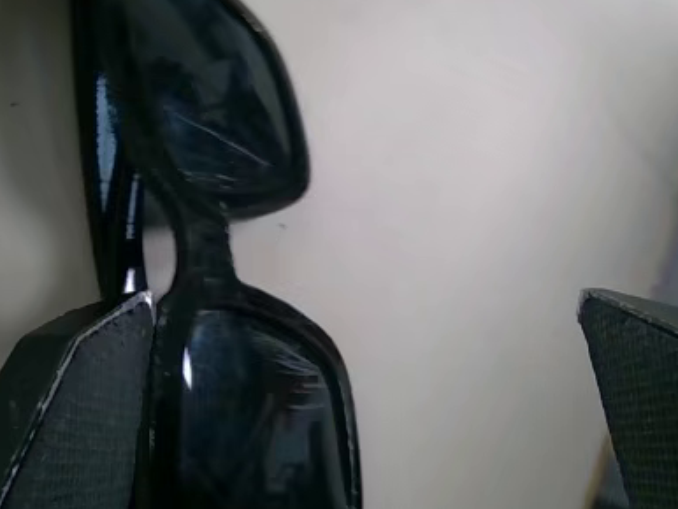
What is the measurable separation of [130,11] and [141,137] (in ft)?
0.080

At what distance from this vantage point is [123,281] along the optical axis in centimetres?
11.6

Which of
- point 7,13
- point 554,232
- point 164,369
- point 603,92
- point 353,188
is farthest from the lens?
point 603,92

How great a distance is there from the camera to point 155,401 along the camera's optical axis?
100mm

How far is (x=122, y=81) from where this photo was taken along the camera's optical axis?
0.121m

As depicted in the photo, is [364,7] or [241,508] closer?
[241,508]

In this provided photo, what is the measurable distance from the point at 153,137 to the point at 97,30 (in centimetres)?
2.2

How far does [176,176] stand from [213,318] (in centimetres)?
2.6

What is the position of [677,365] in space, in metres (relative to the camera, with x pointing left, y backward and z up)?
(-0.038, -0.079, -0.013)

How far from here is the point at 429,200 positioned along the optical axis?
0.553 feet

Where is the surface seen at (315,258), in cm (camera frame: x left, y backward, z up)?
(0.5, -14.3, -0.1)

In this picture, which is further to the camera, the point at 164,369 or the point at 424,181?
the point at 424,181

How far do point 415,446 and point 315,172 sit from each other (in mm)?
61

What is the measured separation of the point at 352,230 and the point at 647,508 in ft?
0.277

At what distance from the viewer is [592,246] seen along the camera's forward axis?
7.74 inches

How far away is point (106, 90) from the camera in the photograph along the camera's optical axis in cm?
12.1

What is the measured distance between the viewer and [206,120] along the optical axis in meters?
0.131

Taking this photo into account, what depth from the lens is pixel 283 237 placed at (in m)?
0.140

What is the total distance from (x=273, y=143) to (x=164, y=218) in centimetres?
3.0

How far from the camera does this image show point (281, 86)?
14.9 centimetres

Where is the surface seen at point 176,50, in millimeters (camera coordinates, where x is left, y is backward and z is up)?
(31, -130, 39)

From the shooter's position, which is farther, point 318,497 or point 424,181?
point 424,181

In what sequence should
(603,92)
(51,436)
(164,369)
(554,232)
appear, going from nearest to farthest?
1. (51,436)
2. (164,369)
3. (554,232)
4. (603,92)
